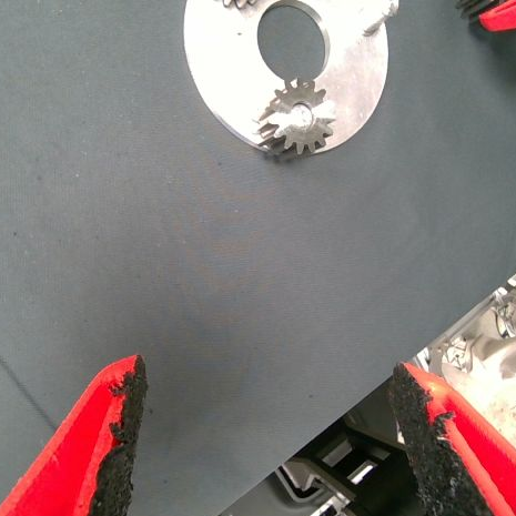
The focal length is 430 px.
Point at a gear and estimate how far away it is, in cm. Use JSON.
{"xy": [296, 117], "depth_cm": 24.8}
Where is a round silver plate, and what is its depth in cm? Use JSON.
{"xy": [235, 82], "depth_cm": 25.4}
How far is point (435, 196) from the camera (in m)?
0.316
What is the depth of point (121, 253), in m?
0.245
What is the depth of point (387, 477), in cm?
57.1
